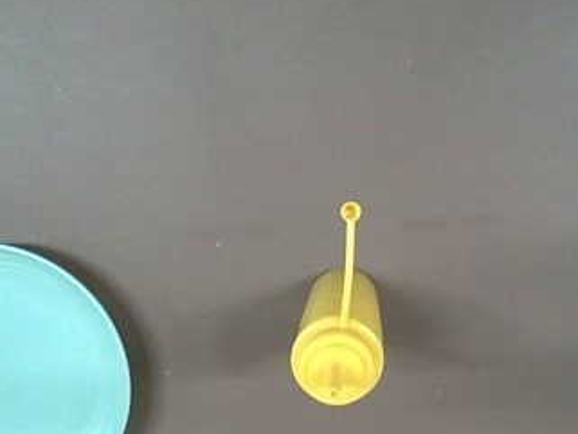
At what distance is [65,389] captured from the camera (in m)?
0.511

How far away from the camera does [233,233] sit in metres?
0.491

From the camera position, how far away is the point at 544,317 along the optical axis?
0.474m

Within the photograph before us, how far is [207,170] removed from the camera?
0.488 meters

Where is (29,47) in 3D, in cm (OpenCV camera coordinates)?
(-17.3, -11.3, 49.1)

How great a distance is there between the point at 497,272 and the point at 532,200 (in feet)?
0.178

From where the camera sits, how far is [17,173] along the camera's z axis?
0.502 metres

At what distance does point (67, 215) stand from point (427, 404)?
28.9 cm

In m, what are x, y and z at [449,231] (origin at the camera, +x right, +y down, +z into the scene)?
(0.111, 0.010, 0.475)

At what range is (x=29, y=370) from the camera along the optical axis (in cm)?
51.2

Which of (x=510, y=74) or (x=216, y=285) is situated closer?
(x=510, y=74)

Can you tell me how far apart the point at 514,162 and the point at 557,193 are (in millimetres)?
37

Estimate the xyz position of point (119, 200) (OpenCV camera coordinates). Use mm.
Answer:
(-117, -10, 496)

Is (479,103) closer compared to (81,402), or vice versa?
(479,103)

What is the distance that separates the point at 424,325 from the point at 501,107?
0.517 feet

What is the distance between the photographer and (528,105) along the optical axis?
0.461m

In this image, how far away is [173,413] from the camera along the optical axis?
0.510 metres

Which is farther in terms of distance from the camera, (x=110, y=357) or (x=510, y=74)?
(x=110, y=357)

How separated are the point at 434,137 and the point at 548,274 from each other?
12.4 centimetres

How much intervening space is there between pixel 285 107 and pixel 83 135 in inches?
5.52

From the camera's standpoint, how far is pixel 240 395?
0.504 m
